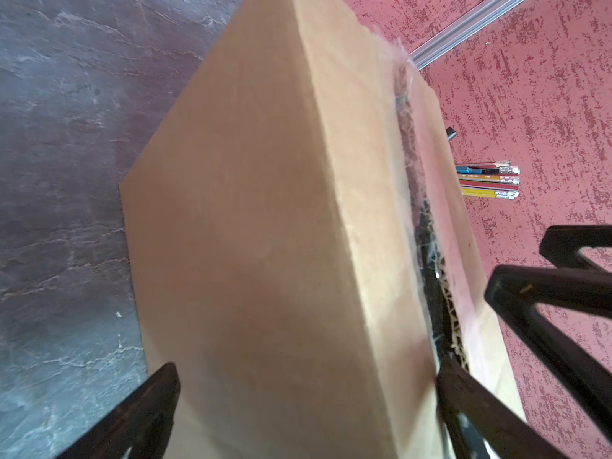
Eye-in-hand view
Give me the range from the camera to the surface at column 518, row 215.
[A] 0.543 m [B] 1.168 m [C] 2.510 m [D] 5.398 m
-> A
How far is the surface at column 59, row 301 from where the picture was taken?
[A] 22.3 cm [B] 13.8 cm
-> B
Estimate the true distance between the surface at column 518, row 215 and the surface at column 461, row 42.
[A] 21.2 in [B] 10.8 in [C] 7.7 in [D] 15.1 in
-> D
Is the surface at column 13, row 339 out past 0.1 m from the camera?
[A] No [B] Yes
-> B
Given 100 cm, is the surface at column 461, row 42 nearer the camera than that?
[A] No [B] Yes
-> B
